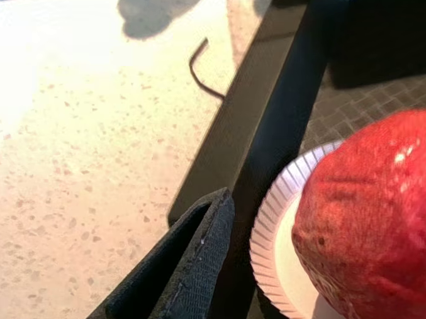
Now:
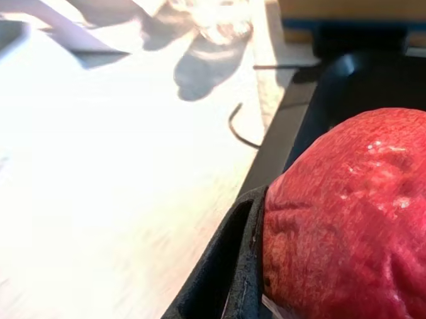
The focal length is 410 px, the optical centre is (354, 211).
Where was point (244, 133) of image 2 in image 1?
[209, 80]
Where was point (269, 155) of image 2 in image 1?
[239, 111]
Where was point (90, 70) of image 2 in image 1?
[10, 1]
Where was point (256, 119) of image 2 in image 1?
[226, 61]
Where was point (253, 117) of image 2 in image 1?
[222, 58]
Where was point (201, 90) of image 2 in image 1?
[154, 24]
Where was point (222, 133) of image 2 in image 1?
[180, 81]
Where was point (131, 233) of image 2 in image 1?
[53, 222]
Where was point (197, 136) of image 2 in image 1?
[147, 86]
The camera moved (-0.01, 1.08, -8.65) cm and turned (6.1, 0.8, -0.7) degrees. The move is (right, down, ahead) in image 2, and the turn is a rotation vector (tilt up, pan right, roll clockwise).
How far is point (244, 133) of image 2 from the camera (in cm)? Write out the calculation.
Match in image 1: (209, 80)
Lens distortion: small
Without the rotation = (209, 80) rotated by (-6.1, -0.8, 0.7) degrees = (208, 124)
Disparity in x = 208 − 244 = -36 px
Pixels from centre = 208 − 354 = -146 px
Depth = (focal length × move right − pixels from centre × move ahead) / disparity = (410 × (-0.01) − (-146) × (-8.65)) / (-36) = (-4.1 − 1262.9) / (-36) = -1267 / (-36) = 35.2 cm
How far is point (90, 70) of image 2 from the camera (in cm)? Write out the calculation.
Match in image 1: (10, 1)
Lens distortion: small
Without the rotation = (10, 1) rotated by (-6.1, -0.8, 0.7) degrees = (19, 47)
Disparity in x = 19 − 90 = -71 px
Pixels from centre = 19 − 354 = -335 px
Depth = (focal length × move right − pixels from centre × move ahead) / disparity = (410 × (-0.01) − (-335) × (-8.65)) / (-71) = (-4.1 − 2897.75) / (-71) = -2901.85 / (-71) = 40.9 cm
